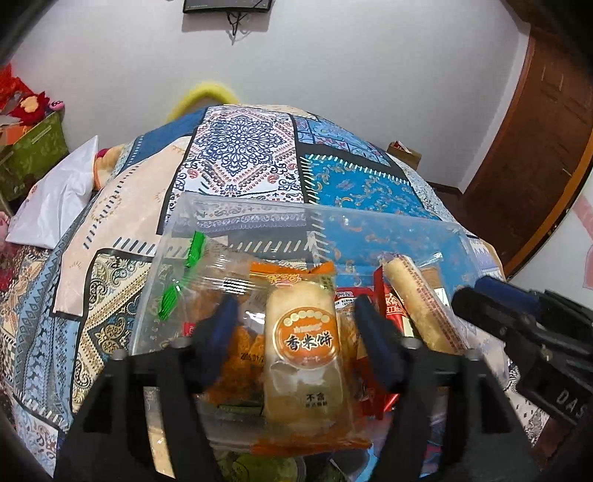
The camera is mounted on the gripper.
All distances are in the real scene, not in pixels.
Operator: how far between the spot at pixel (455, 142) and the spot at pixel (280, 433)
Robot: 1966 mm
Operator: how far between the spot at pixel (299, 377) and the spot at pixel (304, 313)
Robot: 31 mm
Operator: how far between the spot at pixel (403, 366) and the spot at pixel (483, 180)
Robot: 2132 mm
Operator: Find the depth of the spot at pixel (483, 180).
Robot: 1412 mm
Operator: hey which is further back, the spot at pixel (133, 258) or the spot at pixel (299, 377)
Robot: the spot at pixel (133, 258)
